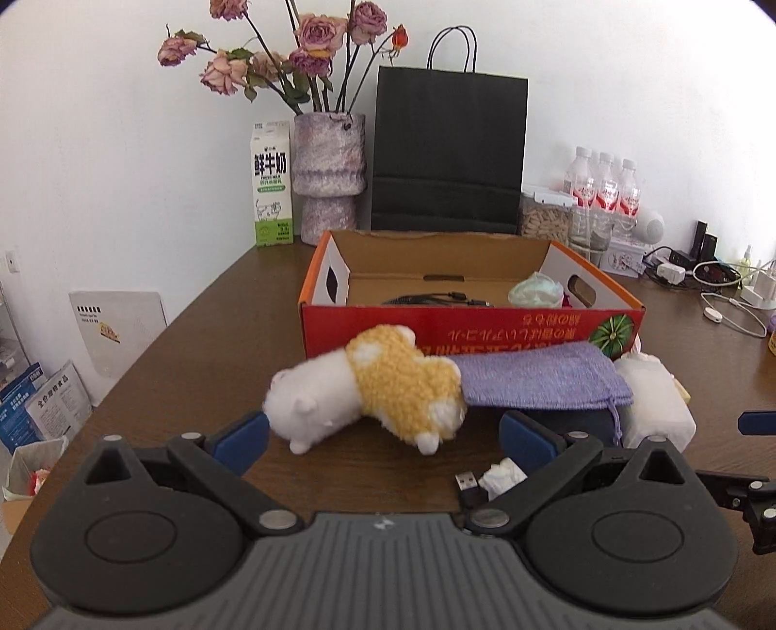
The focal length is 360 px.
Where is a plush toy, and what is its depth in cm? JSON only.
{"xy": [381, 377], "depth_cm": 22.4}
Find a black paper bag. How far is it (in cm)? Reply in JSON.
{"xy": [448, 132], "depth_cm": 52.3}
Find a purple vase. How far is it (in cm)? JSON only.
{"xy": [330, 158], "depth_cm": 54.0}
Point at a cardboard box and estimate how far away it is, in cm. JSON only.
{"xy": [357, 270], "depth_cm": 49.3}
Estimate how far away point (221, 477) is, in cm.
7.1
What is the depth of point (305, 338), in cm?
28.4
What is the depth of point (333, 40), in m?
0.389
